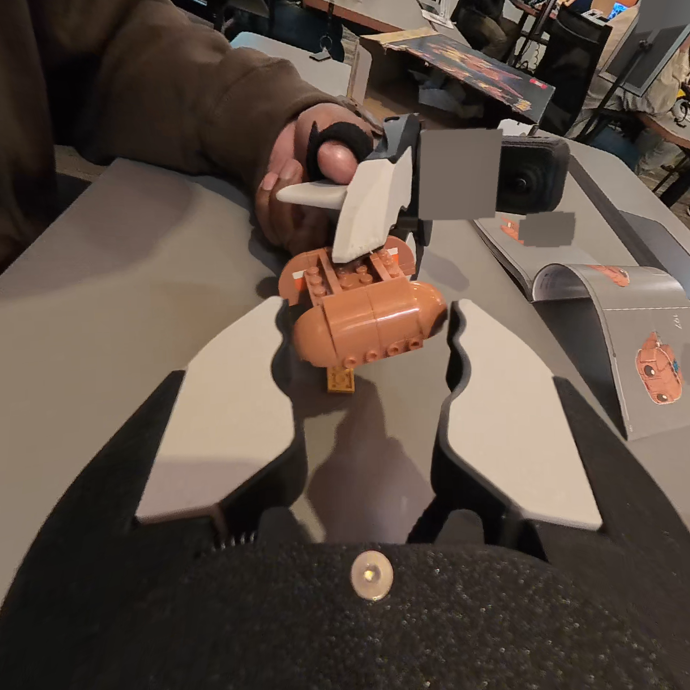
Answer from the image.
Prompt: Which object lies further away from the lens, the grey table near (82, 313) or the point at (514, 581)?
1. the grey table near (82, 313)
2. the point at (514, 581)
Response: 1

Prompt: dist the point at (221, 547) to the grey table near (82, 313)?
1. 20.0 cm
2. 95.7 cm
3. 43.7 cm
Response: 1

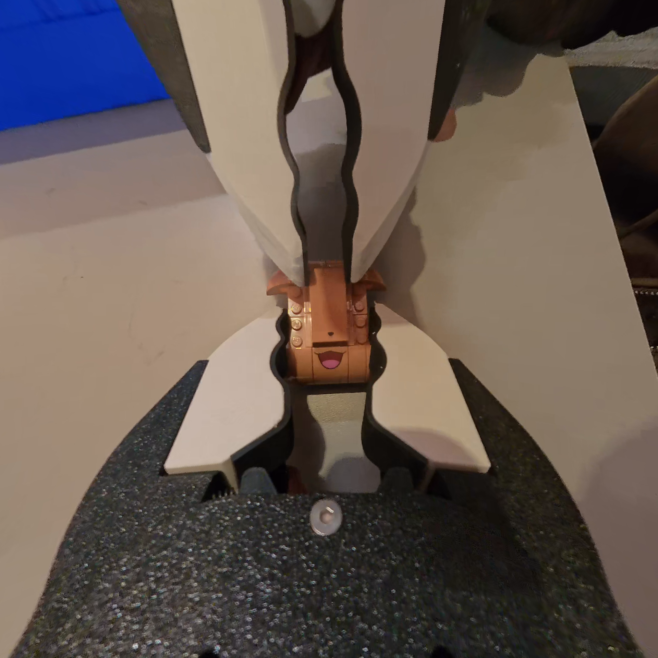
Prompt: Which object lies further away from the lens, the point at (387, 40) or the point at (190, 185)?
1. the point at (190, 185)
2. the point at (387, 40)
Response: 1

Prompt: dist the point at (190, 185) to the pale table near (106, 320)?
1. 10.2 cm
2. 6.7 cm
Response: 1

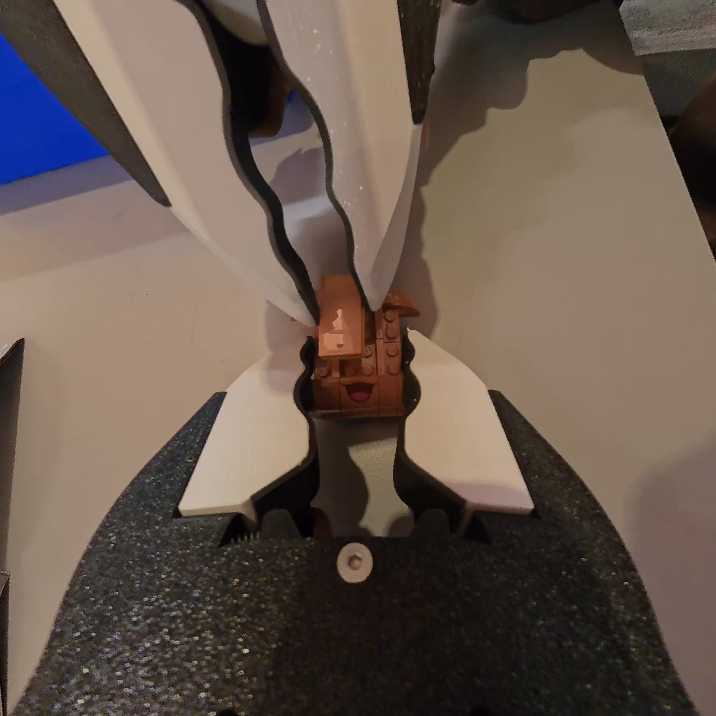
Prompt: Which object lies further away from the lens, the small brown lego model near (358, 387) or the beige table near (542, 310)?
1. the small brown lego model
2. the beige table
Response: 2

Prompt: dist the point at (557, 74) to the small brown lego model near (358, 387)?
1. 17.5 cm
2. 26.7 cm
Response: 2

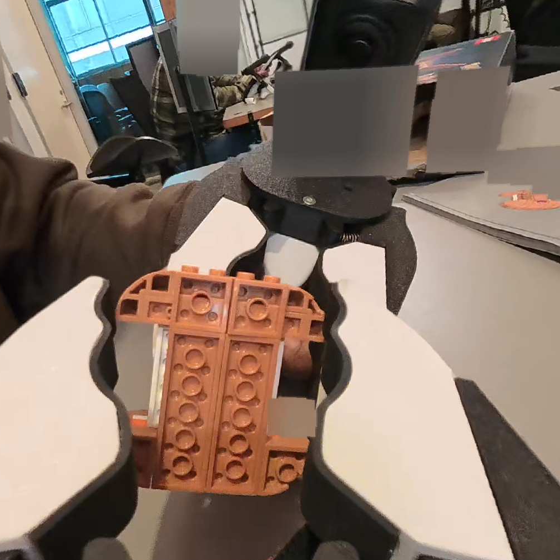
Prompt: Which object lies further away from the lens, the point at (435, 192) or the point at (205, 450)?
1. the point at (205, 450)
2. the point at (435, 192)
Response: 2

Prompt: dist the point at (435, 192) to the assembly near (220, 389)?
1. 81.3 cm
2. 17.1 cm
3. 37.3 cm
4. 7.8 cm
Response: 3

